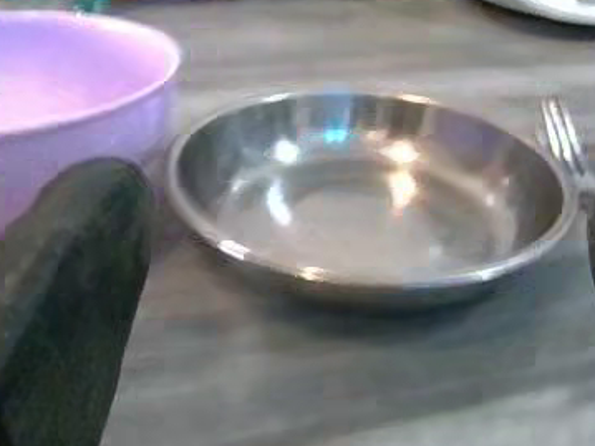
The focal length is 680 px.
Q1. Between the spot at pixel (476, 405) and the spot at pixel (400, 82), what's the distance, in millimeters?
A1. About 274 mm

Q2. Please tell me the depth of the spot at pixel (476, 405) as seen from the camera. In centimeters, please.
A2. About 20.1 cm

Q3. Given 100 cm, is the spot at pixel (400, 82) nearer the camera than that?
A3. Yes

